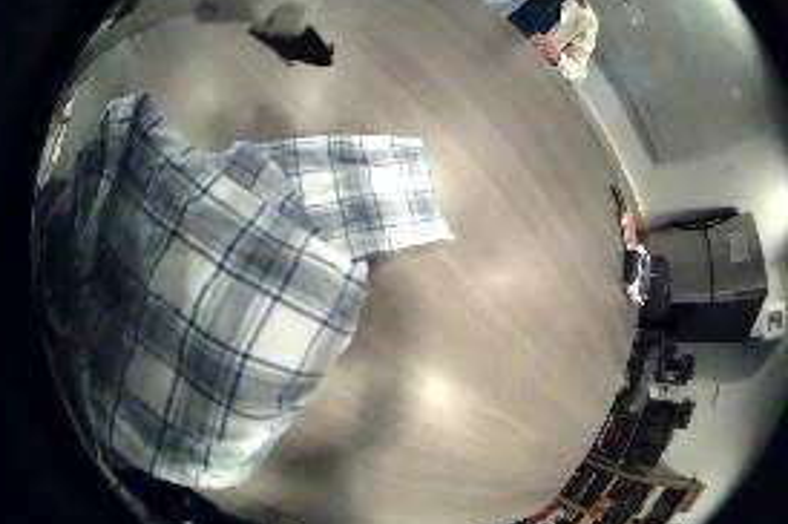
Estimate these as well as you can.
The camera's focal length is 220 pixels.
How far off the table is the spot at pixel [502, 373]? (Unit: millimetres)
about 0 mm

